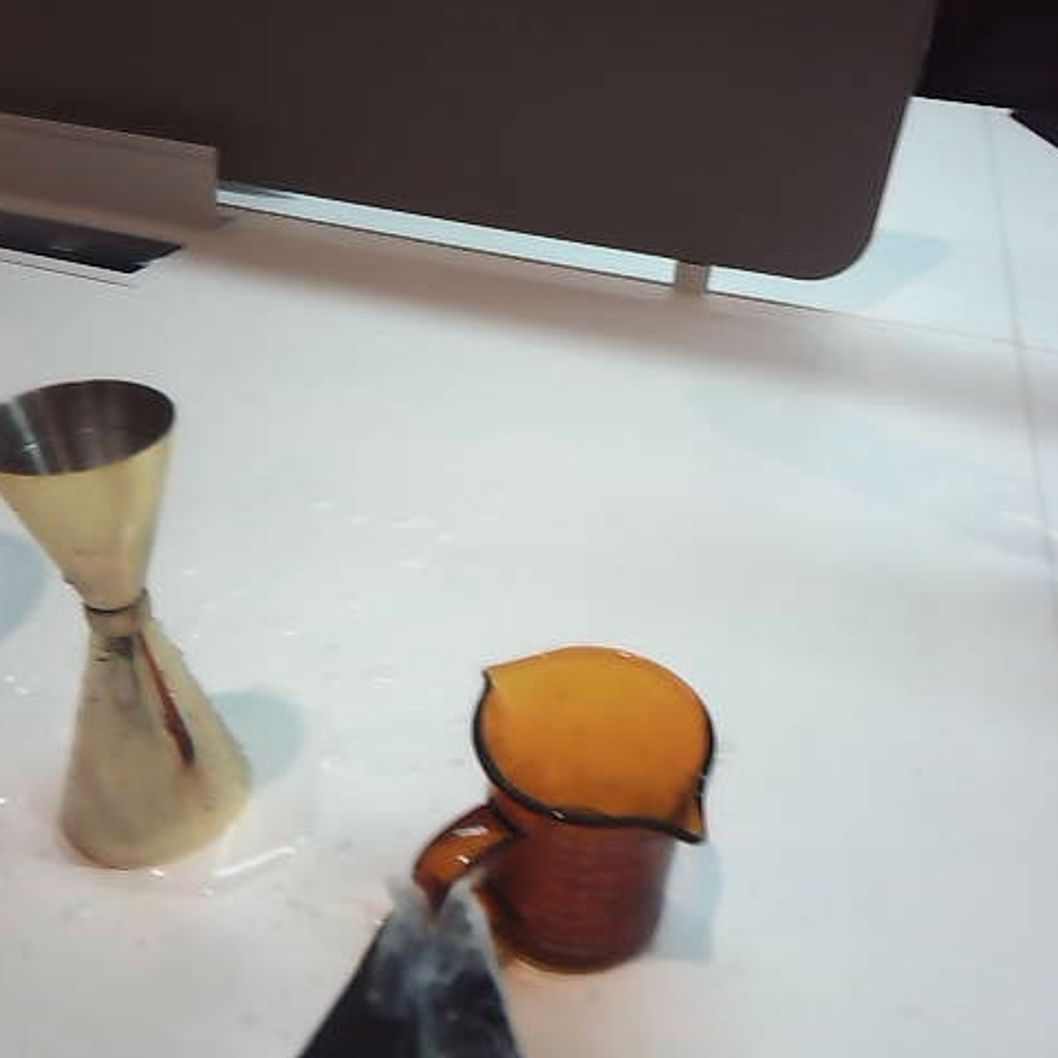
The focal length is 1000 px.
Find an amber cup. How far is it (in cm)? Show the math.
Pixel: (591, 739)
Edges: (521, 955), (632, 655)
Apparent span = √((632 − 521)² + (955 − 655)²) = 320 px
Real span ≈ 8.1 cm
Distance from the camera = focal length × real span ÷ apparent span = 1000 × 8.1 ÷ 320 = 25.3 cm
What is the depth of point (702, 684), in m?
0.345
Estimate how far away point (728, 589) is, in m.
0.389
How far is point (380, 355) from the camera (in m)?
0.539
